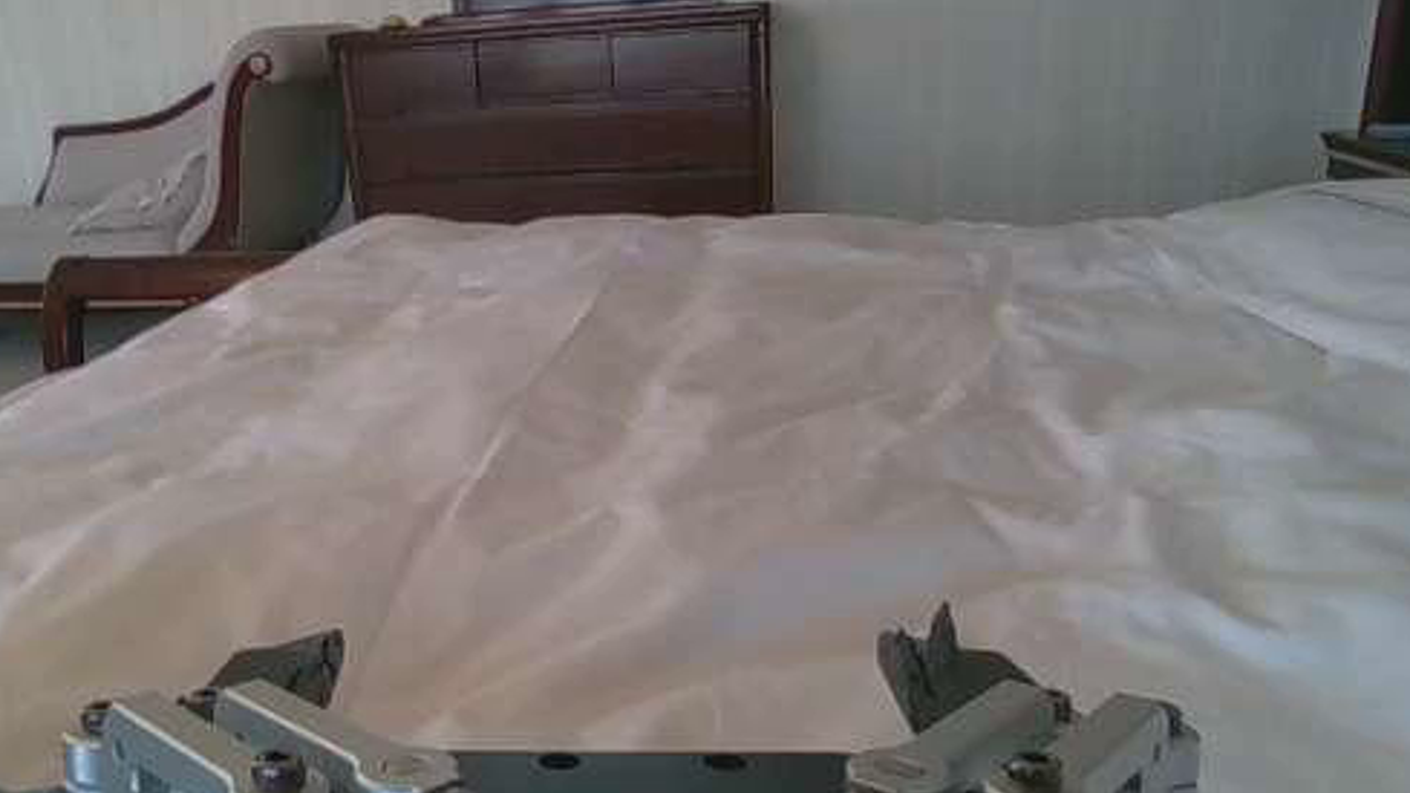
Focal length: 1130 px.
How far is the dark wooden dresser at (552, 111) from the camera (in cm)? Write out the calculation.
True size ~ 112.8 cm
Opposite edges: (346, 117), (767, 106)
Size in the image = sqrt((767 - 346)**2 + (117 - 106)**2) = 421 px
Depth = focal length * true size / size in the image = 1130 * 112.8 / 421 = 302.8 cm
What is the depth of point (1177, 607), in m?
0.535
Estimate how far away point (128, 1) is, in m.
3.553
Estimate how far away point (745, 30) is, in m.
2.826
